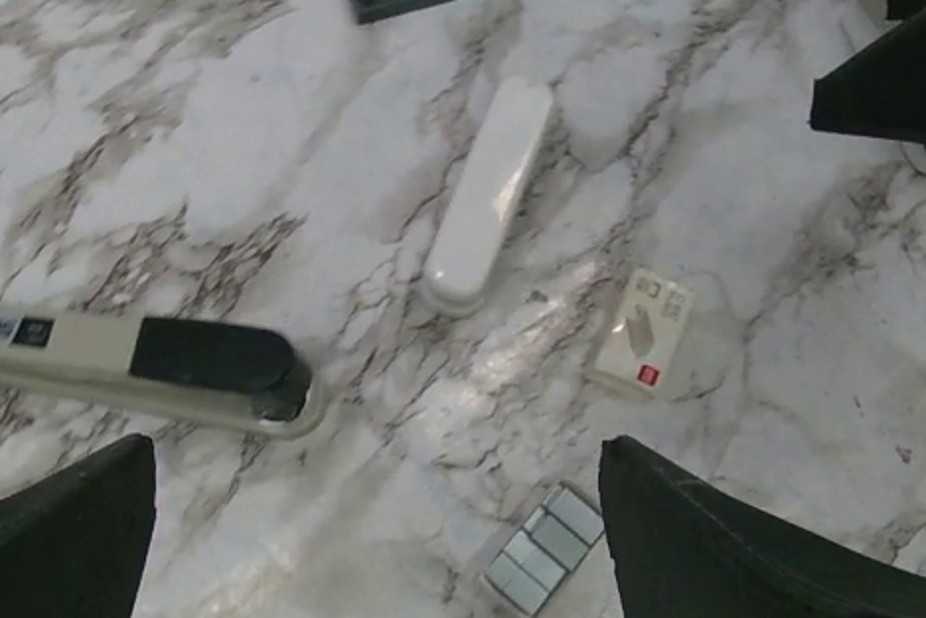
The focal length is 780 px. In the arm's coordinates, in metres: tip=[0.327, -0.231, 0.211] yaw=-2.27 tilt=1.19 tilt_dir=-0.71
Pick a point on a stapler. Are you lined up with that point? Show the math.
Stapler: pixel (192, 370)
Going straight down, the gripper lands at: (374, 543)
Offset right in the picture ~ -0.070 m
Offset up in the picture ~ 0.058 m
Picture right, in the arm's axes = (cos(yaw), sin(yaw)) = (cos(-2.27), sin(-2.27)) = (-0.644, -0.765)
Picture up, in the arm's axes = (-sin(yaw), cos(yaw)) = (0.765, -0.644)
Move = offset right * picture right + offset up * picture up = -0.070 * (-0.644, -0.765) + 0.058 * (0.765, -0.644) = (0.089, 0.016) m
Goal = tip + move = (0.327, -0.231) + (0.089, 0.016) = (0.416, -0.215) m
Length of the move = sqrt(0.089**2 + 0.016**2) = 0.090 m
Lined up (within 0.02 m)? 0.090 >= 0.02, so no
